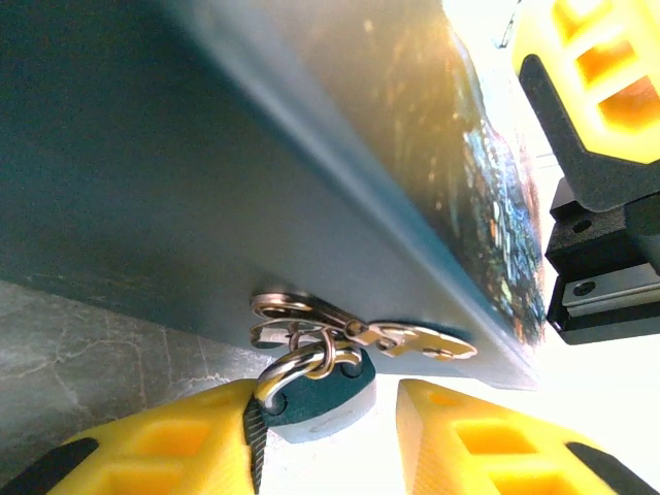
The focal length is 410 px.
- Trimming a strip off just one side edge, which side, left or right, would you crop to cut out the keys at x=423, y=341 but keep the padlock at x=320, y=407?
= right
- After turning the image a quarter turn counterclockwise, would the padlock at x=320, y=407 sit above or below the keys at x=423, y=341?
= below
